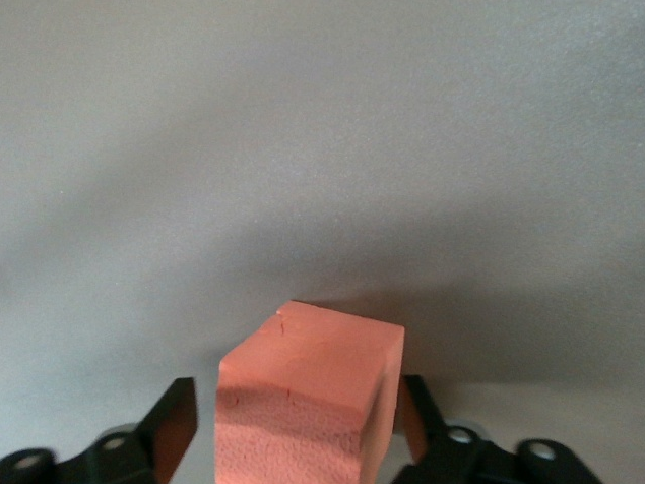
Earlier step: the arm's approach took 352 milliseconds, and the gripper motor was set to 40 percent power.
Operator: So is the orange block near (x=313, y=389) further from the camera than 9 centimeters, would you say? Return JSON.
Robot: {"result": true}
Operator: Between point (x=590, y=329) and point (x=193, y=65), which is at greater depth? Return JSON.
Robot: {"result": "point (x=193, y=65)"}
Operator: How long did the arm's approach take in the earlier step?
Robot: 352 milliseconds
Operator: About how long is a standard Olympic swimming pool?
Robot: An Olympic swimming pool is 50 meters long.
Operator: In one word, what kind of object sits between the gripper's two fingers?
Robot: Block
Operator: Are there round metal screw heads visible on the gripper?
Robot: Yes, on both sides.
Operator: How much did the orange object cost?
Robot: I can't tell its price from the photo.
